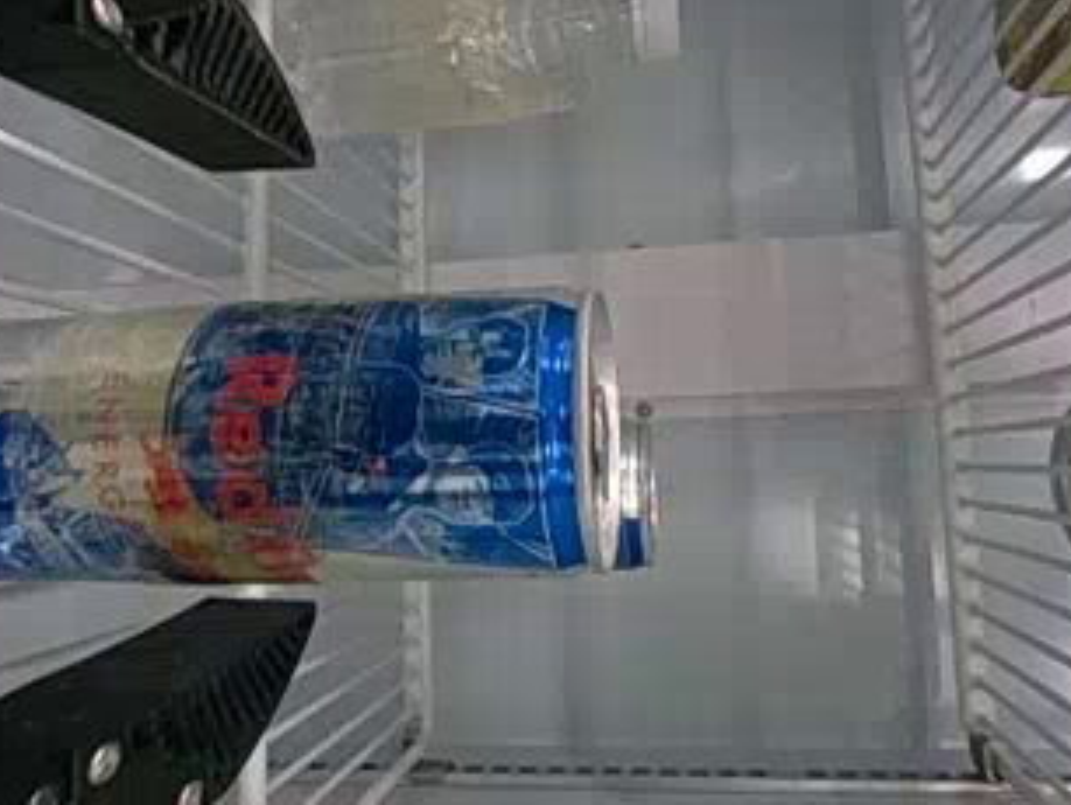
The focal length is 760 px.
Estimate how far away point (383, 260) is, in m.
0.434
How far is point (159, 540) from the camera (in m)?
0.127
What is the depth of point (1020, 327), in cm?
38.5
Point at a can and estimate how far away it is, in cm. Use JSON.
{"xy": [239, 442], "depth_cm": 12.2}
